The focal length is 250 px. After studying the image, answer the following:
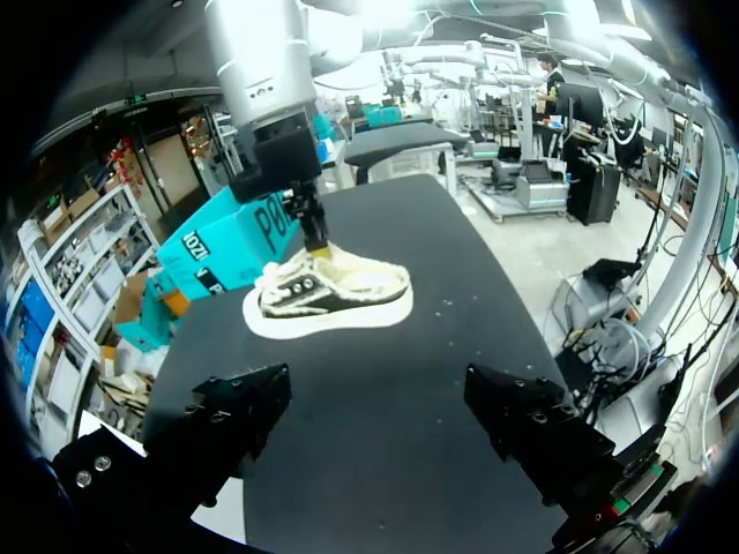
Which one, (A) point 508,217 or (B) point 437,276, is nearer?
(B) point 437,276

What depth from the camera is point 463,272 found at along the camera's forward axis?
361mm

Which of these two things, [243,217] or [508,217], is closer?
[243,217]

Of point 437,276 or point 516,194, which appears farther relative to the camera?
point 516,194

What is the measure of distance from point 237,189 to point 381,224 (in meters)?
0.34

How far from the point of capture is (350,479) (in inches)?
7.22

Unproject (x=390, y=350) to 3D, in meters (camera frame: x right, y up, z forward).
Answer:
(0.018, -0.081, 0.292)

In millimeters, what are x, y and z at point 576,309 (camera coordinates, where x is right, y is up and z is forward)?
(804, -105, 734)

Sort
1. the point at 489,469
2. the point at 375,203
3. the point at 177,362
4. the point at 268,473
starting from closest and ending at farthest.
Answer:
the point at 489,469, the point at 268,473, the point at 177,362, the point at 375,203

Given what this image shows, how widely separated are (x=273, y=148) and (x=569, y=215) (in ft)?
7.72

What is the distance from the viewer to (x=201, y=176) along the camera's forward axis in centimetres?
257.3

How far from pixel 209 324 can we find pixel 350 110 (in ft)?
15.23

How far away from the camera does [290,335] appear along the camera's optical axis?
33.9cm

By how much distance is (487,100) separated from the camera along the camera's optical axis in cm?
254.0

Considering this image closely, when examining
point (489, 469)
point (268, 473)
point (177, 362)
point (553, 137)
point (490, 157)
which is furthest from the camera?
point (490, 157)

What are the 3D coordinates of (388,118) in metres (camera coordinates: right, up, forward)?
(0.143, 1.964, 2.416)

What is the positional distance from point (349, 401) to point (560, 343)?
1.00 meters

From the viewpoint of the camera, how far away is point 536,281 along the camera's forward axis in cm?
120.9

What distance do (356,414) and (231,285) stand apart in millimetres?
393

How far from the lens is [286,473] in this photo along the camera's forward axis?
0.630 feet

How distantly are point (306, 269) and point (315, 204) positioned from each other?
0.256ft

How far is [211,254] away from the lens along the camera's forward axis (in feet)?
1.33

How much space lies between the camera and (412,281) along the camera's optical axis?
1.223 feet
